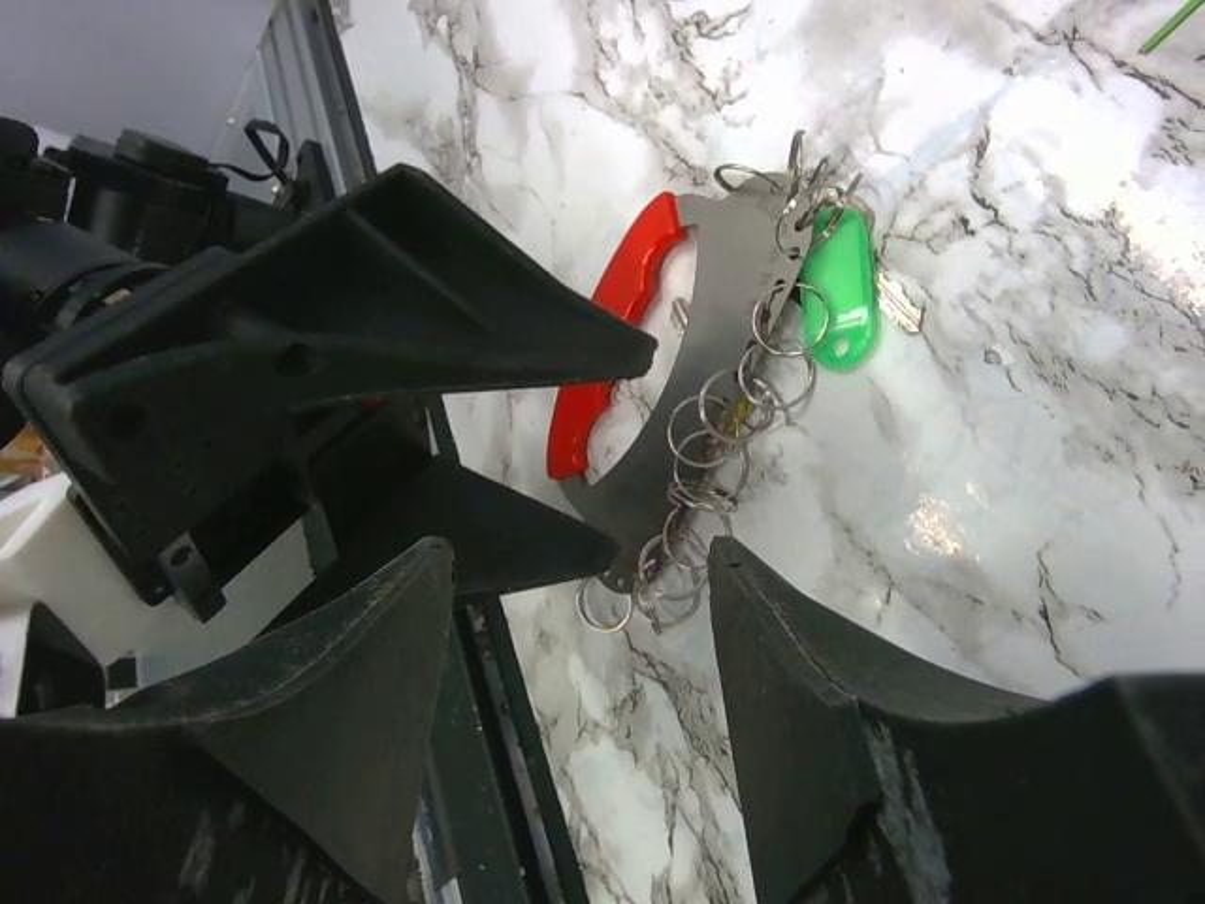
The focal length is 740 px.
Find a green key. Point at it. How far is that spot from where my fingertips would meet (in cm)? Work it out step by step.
Where the fingertips would meet: at (577, 554), depth ≈ 14.9 cm
Green key: at (838, 268), depth ≈ 21.6 cm
Forward = object depth - fingertip depth = 21.6 - 14.9 = 6.7 cm
Right of the fingertips ≈ 7.4 cm
Down from the fingertips ≈ -7.5 cm
Distance = √(forward² + right² + down²) = √(6.7² + 7.4² + (-7.5)²) = 12.5 cm
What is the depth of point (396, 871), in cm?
10.7
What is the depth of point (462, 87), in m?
0.391
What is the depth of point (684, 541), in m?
0.253
